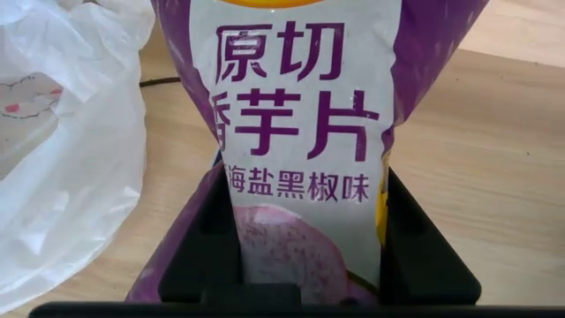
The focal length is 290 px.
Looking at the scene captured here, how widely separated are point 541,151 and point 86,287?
510 millimetres

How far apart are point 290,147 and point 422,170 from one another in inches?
11.78

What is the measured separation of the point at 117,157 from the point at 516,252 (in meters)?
0.37

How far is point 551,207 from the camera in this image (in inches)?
12.44

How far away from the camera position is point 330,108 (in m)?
0.07

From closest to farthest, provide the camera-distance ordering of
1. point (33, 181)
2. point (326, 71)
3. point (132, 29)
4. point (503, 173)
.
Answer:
1. point (326, 71)
2. point (33, 181)
3. point (132, 29)
4. point (503, 173)

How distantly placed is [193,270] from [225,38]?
0.06 m

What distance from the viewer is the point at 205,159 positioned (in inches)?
12.04

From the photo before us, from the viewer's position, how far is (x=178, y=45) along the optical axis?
8.4 cm

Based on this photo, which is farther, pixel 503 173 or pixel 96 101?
pixel 503 173

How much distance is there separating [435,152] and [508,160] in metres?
0.09

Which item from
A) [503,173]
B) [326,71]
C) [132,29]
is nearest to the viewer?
[326,71]

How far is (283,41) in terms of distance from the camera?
0.07 meters

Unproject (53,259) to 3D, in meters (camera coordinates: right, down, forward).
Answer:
(-0.146, 0.065, 0.185)

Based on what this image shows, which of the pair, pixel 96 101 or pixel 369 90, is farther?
pixel 96 101

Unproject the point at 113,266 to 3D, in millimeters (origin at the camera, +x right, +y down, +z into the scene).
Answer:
(-138, 90, 239)

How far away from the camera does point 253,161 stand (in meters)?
0.07

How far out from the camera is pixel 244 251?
0.08 metres

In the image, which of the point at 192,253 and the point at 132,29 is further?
the point at 132,29

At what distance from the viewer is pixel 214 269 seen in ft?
0.23

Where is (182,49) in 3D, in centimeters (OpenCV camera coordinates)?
(-2.8, -3.1, 8.3)

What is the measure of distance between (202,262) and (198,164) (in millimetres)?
241

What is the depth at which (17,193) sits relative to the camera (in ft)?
0.58
